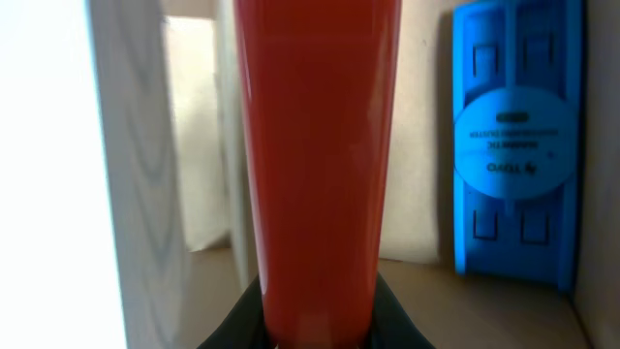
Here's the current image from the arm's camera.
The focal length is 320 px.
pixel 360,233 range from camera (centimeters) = 5.8
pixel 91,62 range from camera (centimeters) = 37.7
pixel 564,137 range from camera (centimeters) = 13.6
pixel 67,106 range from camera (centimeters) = 35.9
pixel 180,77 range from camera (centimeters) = 25.5
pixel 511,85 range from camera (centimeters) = 14.6
